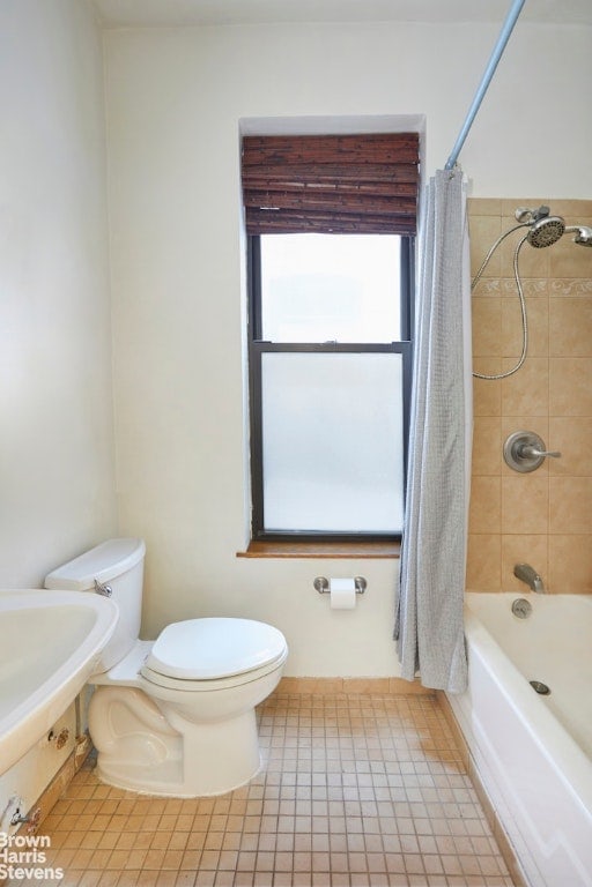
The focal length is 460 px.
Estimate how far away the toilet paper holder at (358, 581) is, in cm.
185.0
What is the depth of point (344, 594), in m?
1.767
